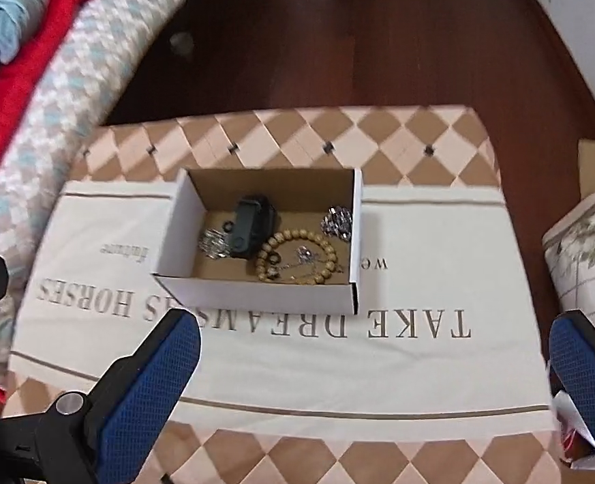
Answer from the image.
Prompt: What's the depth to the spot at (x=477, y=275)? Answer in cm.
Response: 39.2

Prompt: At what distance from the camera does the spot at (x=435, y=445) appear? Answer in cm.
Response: 31.9

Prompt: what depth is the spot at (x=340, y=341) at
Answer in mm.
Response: 381

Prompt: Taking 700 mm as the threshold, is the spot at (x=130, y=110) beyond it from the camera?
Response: Yep.

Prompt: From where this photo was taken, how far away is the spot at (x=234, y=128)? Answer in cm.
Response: 54.1

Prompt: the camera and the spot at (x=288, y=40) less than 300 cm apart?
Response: Yep.

